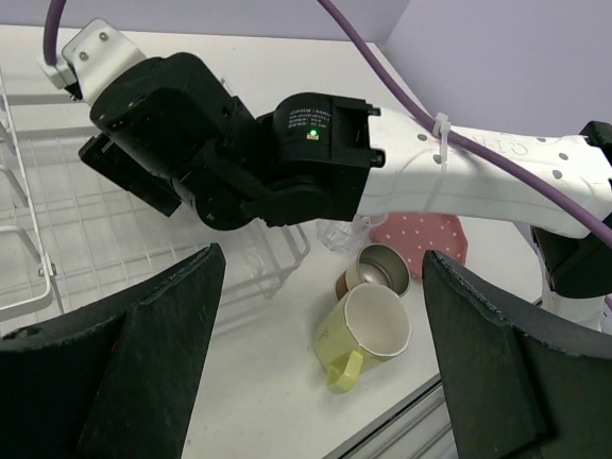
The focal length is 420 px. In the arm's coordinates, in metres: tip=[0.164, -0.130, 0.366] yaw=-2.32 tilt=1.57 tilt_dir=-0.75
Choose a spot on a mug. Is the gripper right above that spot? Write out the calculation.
Mug: pixel (378, 328)
Spot straight below the gripper: (170, 436)
Offset right in the image ≈ 0.192 m
Offset up in the image ≈ 0.117 m
Image right, in the arm's axes = (cos(yaw), sin(yaw)) = (cos(-2.32), sin(-2.32)) = (-0.681, -0.732)
Image up, in the arm's axes = (-sin(yaw), cos(yaw)) = (0.732, -0.681)
Move = offset right * image right + offset up * image up = 0.192 * (-0.681, -0.732) + 0.117 * (0.732, -0.681) = (-0.045, -0.220) m
New position = tip + move = (0.164, -0.130) + (-0.045, -0.220) = (0.119, -0.350) m
Length of the move = sqrt((-0.045)^2 + (-0.220)^2) = 0.225 m
Lined up (within 0.02 m)? 0.225 >= 0.02, so no
